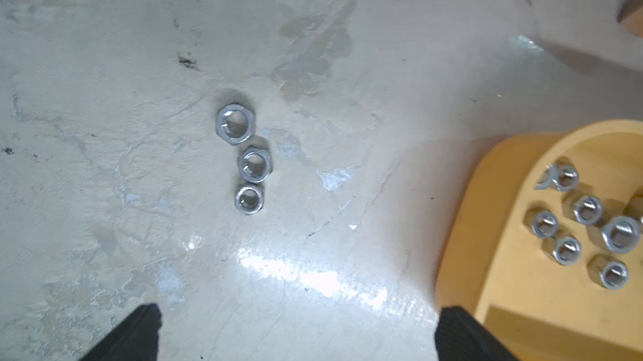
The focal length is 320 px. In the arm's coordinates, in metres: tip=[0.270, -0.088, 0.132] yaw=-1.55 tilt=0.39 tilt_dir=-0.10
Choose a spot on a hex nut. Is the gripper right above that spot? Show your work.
Hex nut: pixel (608, 271)
Where the gripper would land: (294, 206)
Error right in the picture ≈ 0.217 m
Error up in the picture ≈ -0.044 m
Picture right, in the arm's axes = (cos(yaw), sin(yaw)) = (cos(-1.55), sin(-1.55)) = (0.021, -1.000)
Picture up, in the arm's axes = (-sin(yaw), cos(yaw)) = (1.000, 0.021)
Move = error right × picture right + error up × picture up = 0.217 × (0.021, -1.000) + (-0.044) × (1.000, 0.021) = (-0.039, -0.218) m
Goal = tip + move = (0.270, -0.088) + (-0.039, -0.218) = (0.231, -0.306) m
Distance to move = √((-0.039)² + (-0.218)²) = 0.221 m
Lined up (within 0.02 m)? 0.221 ≥ 0.02, so no
